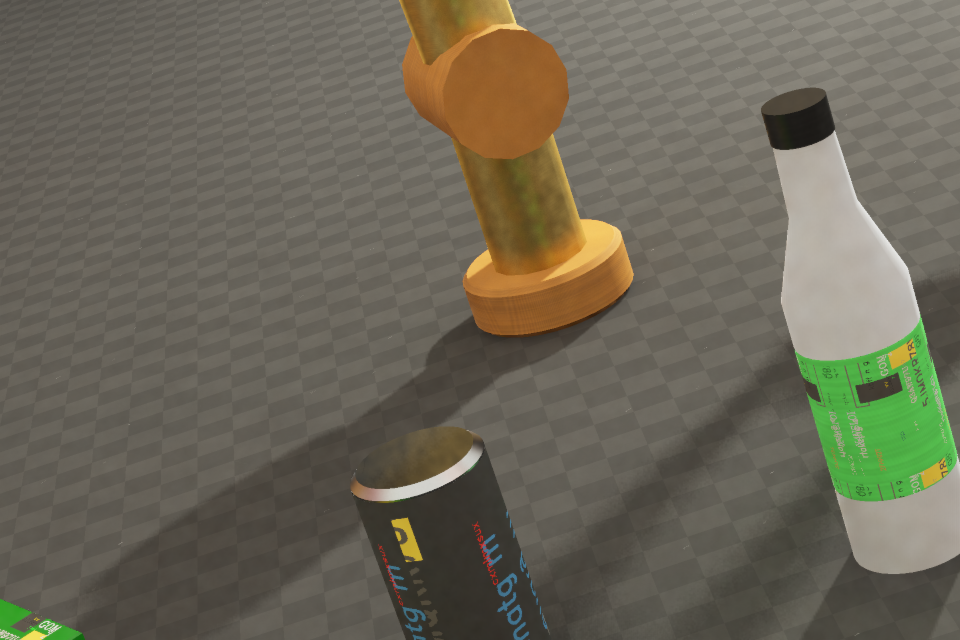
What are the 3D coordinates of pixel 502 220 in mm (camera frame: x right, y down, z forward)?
(14, -63, 1573)

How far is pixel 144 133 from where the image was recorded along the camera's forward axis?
2313 millimetres

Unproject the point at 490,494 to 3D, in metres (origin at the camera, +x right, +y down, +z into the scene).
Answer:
(0.005, 0.081, 1.159)

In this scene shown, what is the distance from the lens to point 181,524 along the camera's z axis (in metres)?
1.485

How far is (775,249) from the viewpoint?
159.0cm

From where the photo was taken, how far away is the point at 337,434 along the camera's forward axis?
153.6 centimetres

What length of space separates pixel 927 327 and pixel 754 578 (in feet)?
0.858

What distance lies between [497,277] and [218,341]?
25.1cm

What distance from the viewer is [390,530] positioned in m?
1.150

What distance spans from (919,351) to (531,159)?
1.507ft

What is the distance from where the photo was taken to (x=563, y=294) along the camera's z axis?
5.137 ft

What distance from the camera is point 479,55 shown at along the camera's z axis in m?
1.515

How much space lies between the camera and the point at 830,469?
118.3cm

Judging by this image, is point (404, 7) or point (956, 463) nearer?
point (956, 463)

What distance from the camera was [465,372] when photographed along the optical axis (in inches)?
61.52

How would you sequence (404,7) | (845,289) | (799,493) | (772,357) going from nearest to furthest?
(845,289), (799,493), (772,357), (404,7)

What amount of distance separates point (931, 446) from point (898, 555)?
0.184ft

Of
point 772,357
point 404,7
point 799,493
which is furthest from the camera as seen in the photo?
point 404,7

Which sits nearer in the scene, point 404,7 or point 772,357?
point 772,357

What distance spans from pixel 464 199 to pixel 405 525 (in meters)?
0.743

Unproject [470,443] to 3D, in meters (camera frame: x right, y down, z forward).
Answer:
(-0.004, 0.057, 1.162)

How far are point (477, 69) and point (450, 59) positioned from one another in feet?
0.057
